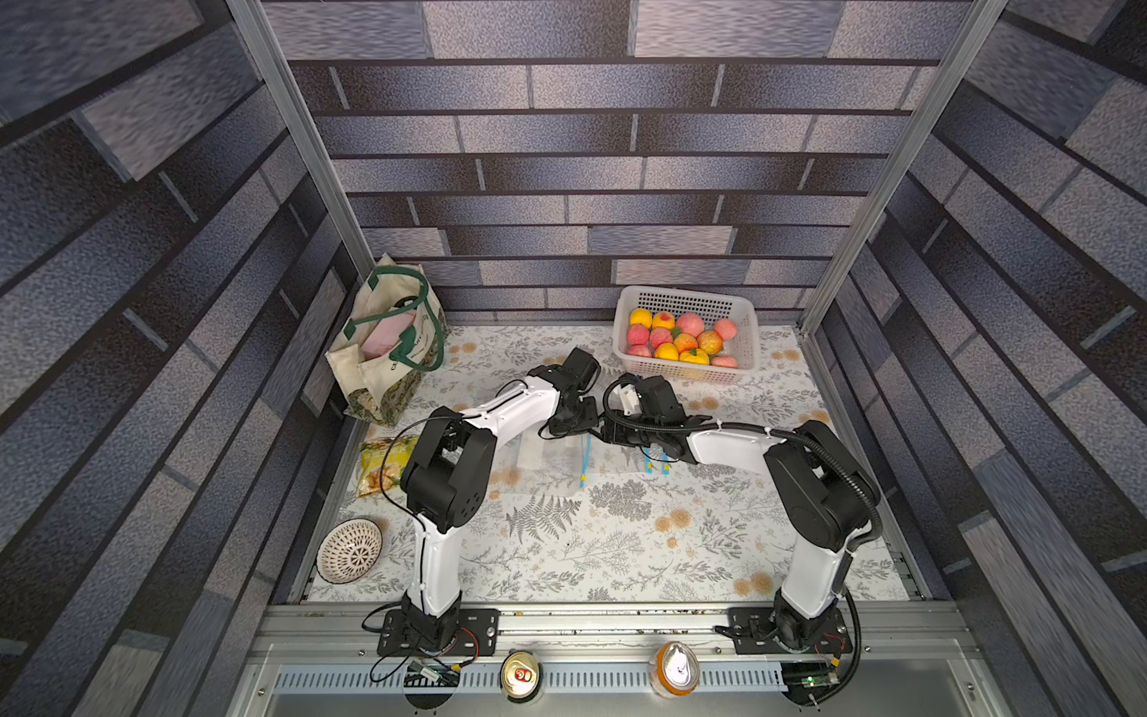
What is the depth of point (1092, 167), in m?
0.563
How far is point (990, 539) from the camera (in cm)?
71.5
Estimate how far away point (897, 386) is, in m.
0.919
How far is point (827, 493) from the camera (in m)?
0.511
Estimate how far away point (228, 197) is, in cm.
67.2
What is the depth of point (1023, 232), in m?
0.656
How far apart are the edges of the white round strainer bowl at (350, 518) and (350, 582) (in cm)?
11.4
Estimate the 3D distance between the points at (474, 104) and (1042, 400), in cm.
105.8
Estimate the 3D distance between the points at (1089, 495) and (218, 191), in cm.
130.5
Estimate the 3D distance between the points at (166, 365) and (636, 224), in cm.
89.5
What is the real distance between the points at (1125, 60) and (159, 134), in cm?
121.3
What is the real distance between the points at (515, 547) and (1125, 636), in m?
0.864
